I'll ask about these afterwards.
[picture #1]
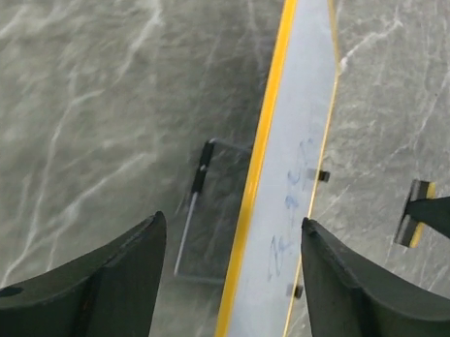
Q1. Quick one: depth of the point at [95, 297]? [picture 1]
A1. 8.5 cm

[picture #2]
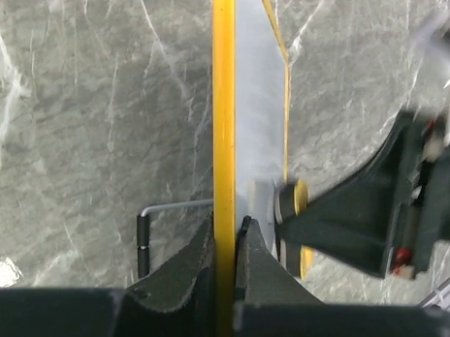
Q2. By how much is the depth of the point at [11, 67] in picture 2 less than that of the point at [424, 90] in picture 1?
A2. 34.2 cm

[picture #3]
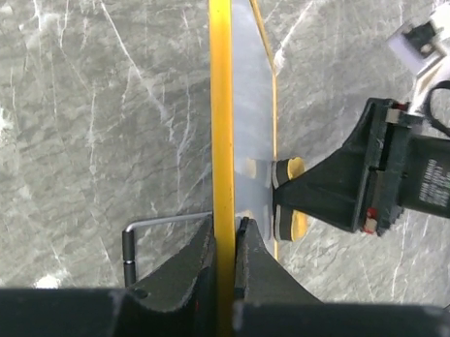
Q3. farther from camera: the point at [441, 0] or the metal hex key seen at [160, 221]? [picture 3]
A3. The point at [441, 0]

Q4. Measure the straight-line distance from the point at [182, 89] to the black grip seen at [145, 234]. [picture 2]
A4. 13.1 cm

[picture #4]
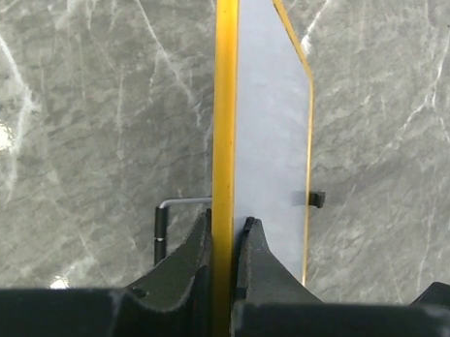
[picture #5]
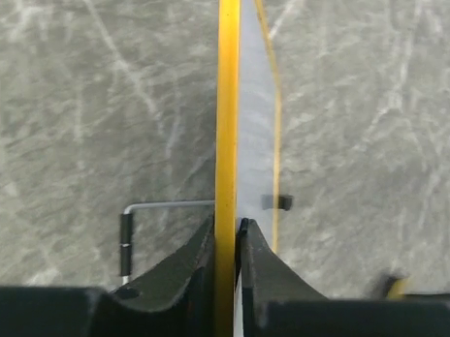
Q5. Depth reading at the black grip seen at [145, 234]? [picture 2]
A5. 32.8 cm

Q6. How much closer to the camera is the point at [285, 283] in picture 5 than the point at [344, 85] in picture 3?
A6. 36.4 cm

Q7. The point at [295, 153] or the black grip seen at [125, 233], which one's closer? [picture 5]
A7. The black grip seen at [125, 233]

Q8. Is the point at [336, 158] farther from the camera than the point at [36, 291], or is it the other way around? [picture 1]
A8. The point at [336, 158]

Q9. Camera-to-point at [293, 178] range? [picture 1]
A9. 30.8 cm

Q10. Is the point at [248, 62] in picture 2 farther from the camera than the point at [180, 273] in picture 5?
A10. Yes

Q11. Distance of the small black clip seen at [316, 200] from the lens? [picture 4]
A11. 37.9 cm

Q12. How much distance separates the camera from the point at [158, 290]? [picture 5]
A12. 7.9 cm

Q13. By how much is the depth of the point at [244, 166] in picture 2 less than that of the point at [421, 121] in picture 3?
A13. 12.5 cm

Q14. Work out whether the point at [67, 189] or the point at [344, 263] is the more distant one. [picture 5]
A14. The point at [344, 263]

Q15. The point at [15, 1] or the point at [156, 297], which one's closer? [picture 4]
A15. The point at [156, 297]

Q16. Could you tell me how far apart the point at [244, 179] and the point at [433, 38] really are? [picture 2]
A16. 14.2 cm

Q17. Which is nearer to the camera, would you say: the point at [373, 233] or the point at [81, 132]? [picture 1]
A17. The point at [81, 132]

